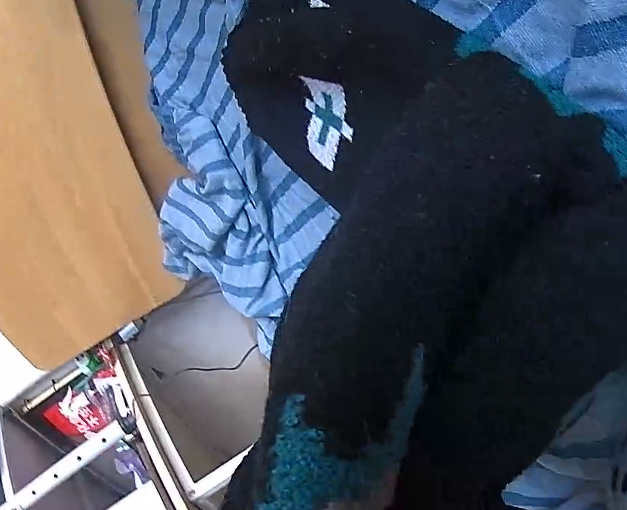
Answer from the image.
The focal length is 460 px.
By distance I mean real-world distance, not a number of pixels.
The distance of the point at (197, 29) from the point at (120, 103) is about 8.0 inches.
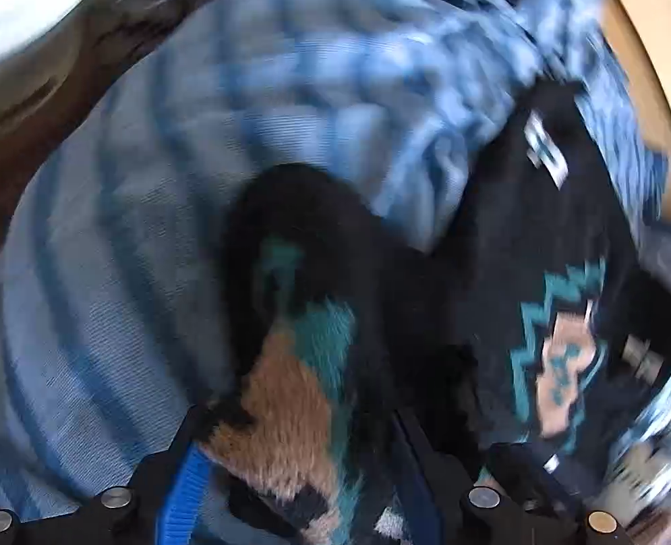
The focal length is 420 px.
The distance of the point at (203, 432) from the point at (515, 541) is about 3.1 inches.
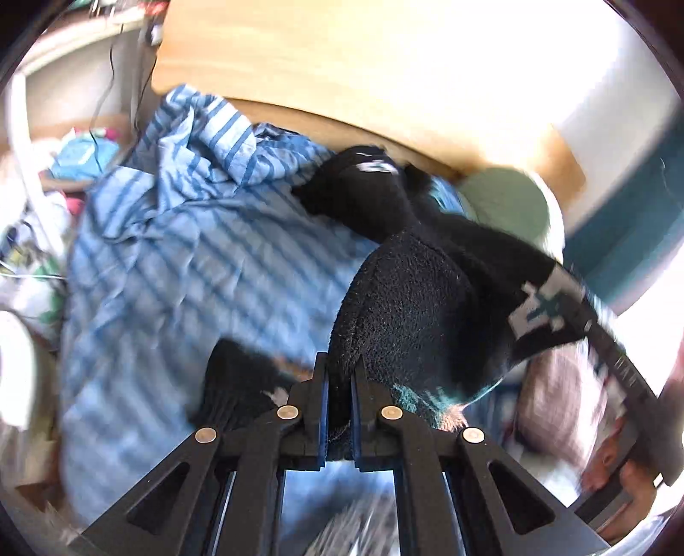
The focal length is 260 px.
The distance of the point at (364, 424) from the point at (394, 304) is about 2.9 inches.
